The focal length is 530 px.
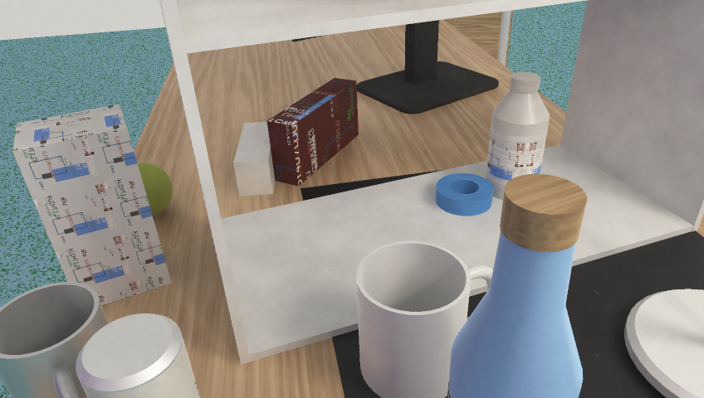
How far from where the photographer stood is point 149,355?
0.269m

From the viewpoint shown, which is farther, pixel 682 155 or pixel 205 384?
pixel 682 155

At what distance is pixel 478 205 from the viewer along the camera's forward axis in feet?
1.913

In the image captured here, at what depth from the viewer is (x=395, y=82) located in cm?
96.4

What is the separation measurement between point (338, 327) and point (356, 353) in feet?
0.095

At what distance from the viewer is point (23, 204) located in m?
2.100

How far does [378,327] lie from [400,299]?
8.0 cm

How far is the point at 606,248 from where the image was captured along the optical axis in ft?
1.737

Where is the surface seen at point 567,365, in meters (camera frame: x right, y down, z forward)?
(0.092, 0.071, 0.226)

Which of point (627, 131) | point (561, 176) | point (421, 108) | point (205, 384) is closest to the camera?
point (205, 384)

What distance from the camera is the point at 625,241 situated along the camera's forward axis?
537 millimetres

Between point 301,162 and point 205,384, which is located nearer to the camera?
point 205,384

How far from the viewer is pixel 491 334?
0.227 m

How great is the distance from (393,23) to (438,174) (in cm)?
35.7

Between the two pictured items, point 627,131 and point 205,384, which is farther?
point 627,131

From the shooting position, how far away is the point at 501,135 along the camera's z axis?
578mm

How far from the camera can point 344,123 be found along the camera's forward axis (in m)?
0.751

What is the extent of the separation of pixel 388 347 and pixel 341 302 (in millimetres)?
119

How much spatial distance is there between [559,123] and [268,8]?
0.587m

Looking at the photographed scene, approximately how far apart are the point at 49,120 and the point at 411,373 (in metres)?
0.365

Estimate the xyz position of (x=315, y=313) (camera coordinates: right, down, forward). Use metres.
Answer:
(-0.033, 0.102, 0.467)

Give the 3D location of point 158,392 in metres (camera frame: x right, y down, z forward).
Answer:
(-0.098, 0.098, 0.267)

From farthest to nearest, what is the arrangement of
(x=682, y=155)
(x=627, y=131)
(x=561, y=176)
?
1. (x=561, y=176)
2. (x=627, y=131)
3. (x=682, y=155)
